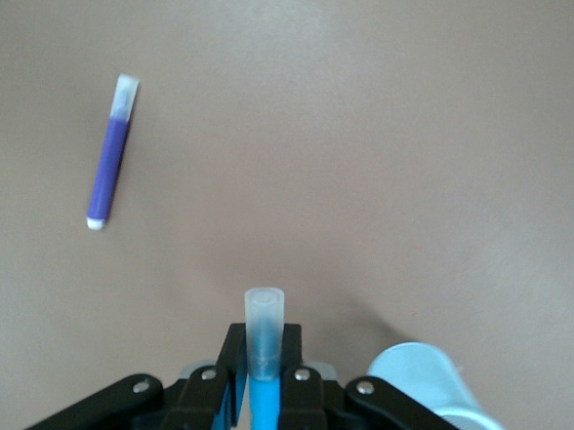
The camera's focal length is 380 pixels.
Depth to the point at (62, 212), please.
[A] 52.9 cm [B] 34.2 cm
[B]
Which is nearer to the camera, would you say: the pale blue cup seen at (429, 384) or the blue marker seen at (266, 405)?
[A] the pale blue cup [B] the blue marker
[B]
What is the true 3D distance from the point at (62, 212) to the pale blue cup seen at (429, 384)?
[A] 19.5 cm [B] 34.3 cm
[B]
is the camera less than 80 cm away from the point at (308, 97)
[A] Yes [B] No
[A]
